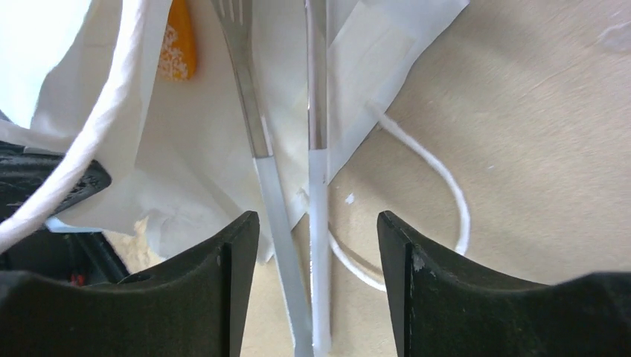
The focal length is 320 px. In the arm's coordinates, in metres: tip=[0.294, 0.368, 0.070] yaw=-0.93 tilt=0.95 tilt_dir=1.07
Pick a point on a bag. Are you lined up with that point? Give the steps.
Bag: pixel (174, 156)
Going straight down, the gripper lands at: (365, 203)
Offset right in the picture ≈ -0.162 m
Offset up in the picture ≈ 0.031 m
Picture right, in the arm's axes = (cos(yaw), sin(yaw)) = (cos(-0.93), sin(-0.93)) = (0.598, -0.802)
Picture up, in the arm's axes = (-sin(yaw), cos(yaw)) = (0.802, 0.598)
Move = offset right · picture right + offset up · picture up = -0.162 · (0.598, -0.802) + 0.031 · (0.802, 0.598) = (-0.072, 0.148) m
New position = tip + move = (0.294, 0.368) + (-0.072, 0.148) = (0.222, 0.516) m
Length of the move = √((-0.072)² + 0.148²) = 0.165 m
Lined up (within 0.02 m)? 0.165 ≥ 0.02, so no
